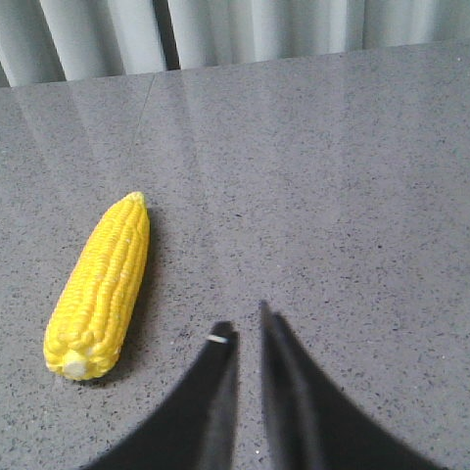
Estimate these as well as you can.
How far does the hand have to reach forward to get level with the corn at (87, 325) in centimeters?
About 15.5 cm along the axis.
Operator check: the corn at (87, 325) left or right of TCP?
Left.
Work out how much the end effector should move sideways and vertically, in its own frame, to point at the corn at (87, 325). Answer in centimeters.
It's 9.8 cm left and 9.0 cm down in the gripper's frame.
